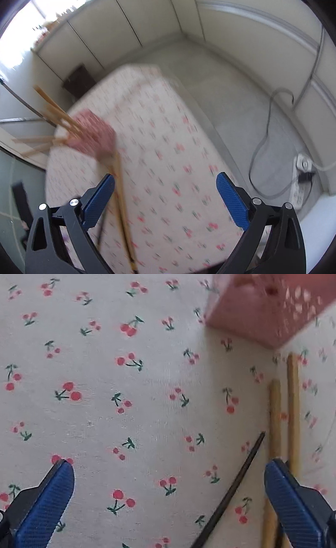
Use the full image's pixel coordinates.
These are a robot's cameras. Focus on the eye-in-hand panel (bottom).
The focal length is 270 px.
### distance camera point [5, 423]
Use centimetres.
14.8

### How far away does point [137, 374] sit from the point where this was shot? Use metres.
0.178

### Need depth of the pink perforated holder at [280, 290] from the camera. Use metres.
0.144

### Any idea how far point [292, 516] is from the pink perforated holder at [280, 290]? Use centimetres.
13.0

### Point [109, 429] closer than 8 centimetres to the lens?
No

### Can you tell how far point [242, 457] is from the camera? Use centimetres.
18.0

